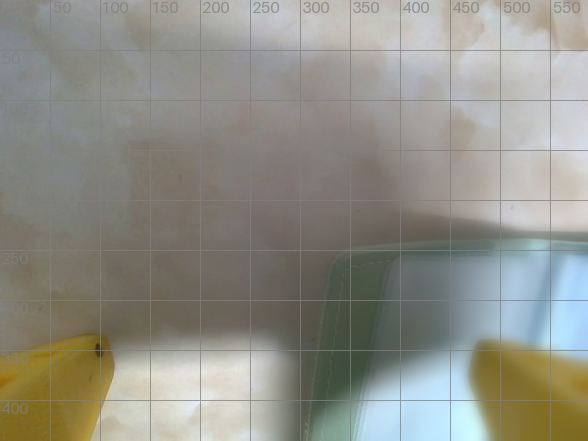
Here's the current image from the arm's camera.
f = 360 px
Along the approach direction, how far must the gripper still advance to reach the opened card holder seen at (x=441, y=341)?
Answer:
~18 mm
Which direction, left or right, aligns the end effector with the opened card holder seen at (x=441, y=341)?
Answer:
right
